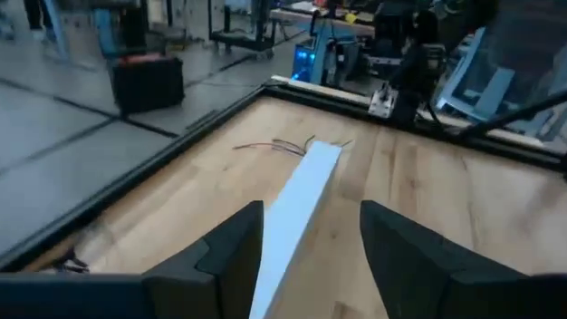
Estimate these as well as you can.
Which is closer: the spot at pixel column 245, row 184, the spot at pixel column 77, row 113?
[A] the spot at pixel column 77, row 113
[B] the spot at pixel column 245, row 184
[B] the spot at pixel column 245, row 184

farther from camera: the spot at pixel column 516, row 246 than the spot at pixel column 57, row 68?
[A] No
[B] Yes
[A] No

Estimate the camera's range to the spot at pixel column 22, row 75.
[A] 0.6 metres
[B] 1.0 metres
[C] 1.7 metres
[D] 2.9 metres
[D] 2.9 metres

